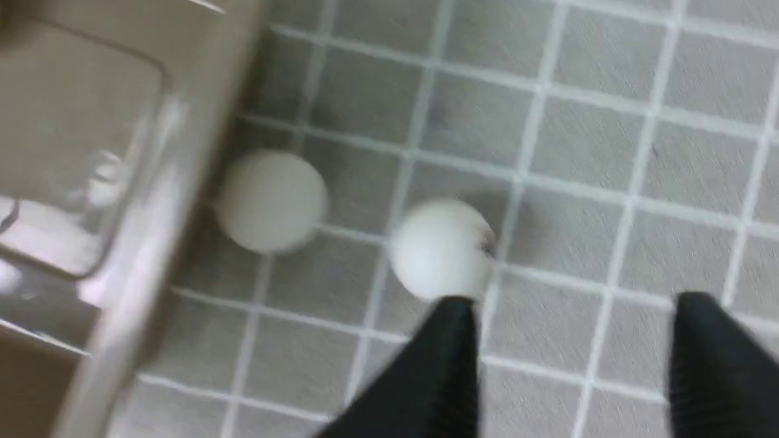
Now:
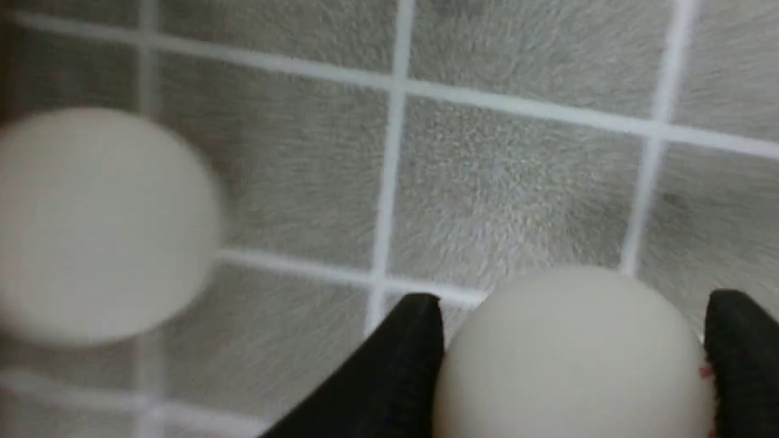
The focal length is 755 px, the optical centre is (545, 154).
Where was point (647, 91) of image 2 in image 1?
[520, 164]
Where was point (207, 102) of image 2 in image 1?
[322, 156]
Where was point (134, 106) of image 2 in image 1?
[289, 150]
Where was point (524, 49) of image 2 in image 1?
[468, 142]
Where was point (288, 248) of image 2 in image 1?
[350, 227]
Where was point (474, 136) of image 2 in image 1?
[443, 179]
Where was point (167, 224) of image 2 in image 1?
[313, 201]
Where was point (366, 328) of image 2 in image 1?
[382, 268]
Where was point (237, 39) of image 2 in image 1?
[341, 129]
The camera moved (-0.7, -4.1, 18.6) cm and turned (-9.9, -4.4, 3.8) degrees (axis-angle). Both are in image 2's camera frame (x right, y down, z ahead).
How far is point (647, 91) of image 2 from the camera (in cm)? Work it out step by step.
In image 1: (520, 164)
Lens distortion: small
With the camera's turn undone = (520, 164) rotated by (9.9, 4.4, -3.8) degrees = (575, 32)
Disparity in x = 575 - 647 = -72 px
Pixels from centre = 575 - 545 = 30 px
Depth = (focal length · move right - pixels from centre · move ahead) / disparity = (755 · (-0.7) - 30 · 18.6) / (-72) = (-528.5 - 558) / (-72) = -1086.5 / (-72) = 15.1 cm
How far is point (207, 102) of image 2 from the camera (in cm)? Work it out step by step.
In image 1: (322, 156)
Lens distortion: small
With the camera's turn undone = (322, 156) rotated by (9.9, 4.4, -3.8) degrees = (378, 38)
Disparity in x = 378 - 207 = 171 px
Pixels from centre = 378 - 545 = -167 px
Depth = (focal length · move right - pixels from centre · move ahead) / disparity = (755 · (-0.7) - (-167) · 18.6) / 171 = (-528.5 - (-3106.2)) / 171 = 2577.7 / 171 = 15.1 cm
